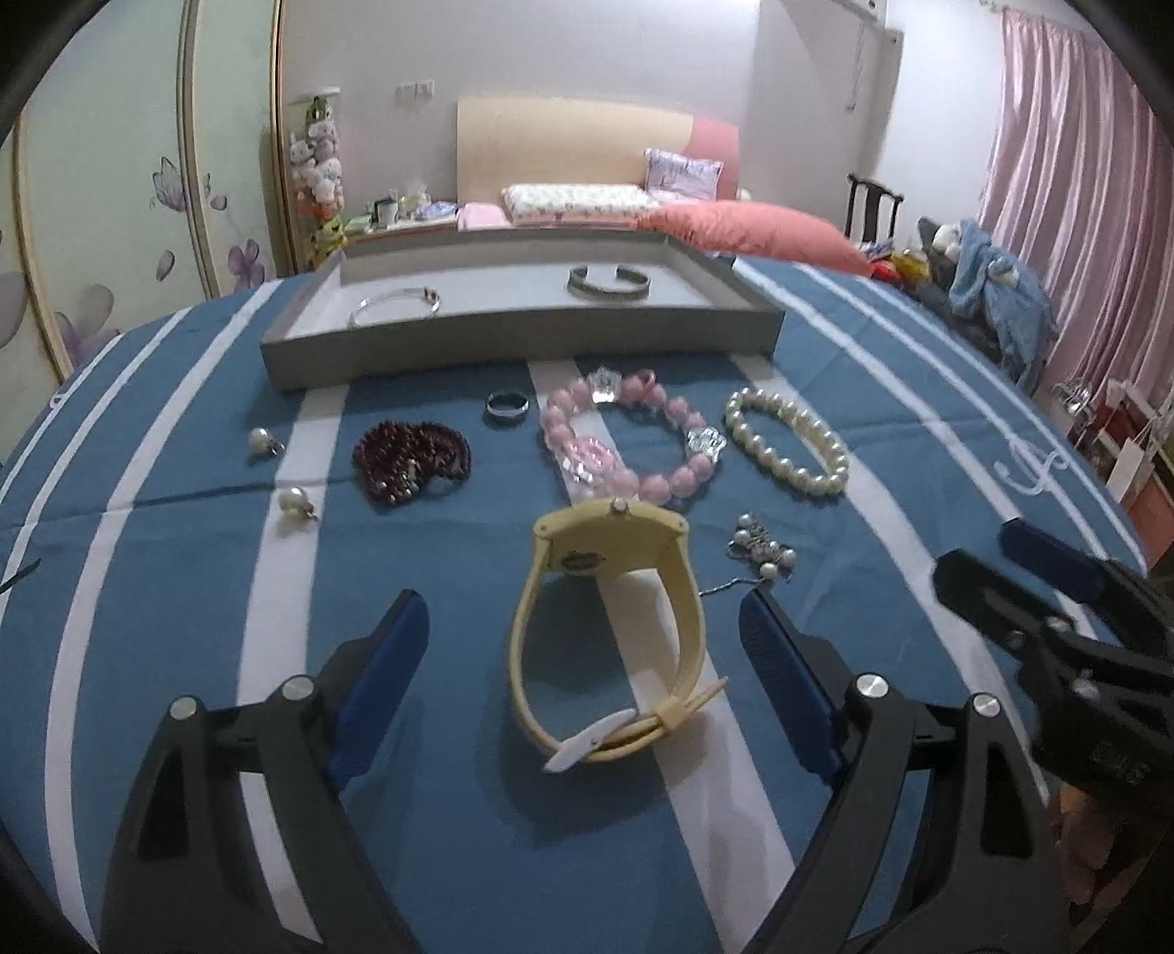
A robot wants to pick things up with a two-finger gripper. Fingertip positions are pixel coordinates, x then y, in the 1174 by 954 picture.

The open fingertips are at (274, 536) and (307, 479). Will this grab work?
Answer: Yes

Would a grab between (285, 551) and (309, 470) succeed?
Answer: Yes

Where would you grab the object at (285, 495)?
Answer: [[291, 538], [308, 480]]

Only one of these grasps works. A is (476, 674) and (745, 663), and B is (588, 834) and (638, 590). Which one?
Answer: A

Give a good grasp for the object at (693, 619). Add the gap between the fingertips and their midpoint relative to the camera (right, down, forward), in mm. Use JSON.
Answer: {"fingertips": [[486, 613], [754, 682]], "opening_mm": 83, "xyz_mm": [10, 50, 123]}

